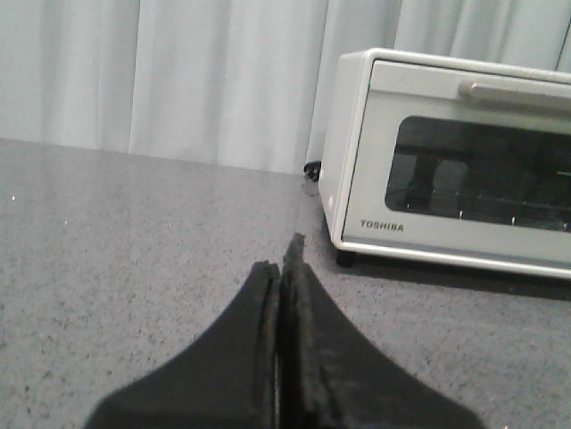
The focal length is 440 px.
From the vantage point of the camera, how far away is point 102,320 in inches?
12.02

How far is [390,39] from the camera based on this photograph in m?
0.728

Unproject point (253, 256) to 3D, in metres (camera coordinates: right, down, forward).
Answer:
(-0.033, 0.062, 0.439)

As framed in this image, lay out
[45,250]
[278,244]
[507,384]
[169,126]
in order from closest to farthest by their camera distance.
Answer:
1. [507,384]
2. [45,250]
3. [278,244]
4. [169,126]

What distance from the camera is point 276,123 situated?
76.9cm

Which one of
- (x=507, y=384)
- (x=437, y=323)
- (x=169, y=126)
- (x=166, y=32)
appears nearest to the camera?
(x=507, y=384)

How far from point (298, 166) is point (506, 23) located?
16.07 inches

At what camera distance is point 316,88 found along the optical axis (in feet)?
2.463

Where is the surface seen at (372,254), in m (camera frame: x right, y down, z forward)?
(0.080, 0.055, 0.407)

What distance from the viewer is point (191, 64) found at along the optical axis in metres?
0.732

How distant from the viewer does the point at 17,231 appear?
0.424 m

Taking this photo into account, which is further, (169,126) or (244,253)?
(169,126)

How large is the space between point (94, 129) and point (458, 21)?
63.1 cm

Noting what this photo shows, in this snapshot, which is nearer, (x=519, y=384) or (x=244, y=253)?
(x=519, y=384)

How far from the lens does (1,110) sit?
749mm

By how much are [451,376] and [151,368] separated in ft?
0.638

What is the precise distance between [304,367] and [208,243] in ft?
1.276

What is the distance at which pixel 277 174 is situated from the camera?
78.3 centimetres

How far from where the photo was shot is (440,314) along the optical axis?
37.3cm

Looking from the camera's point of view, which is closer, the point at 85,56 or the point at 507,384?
the point at 507,384

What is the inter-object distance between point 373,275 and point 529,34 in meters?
0.537

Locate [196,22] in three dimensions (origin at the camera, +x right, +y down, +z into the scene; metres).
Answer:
(-0.145, -0.278, 0.713)

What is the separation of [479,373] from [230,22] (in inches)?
24.33
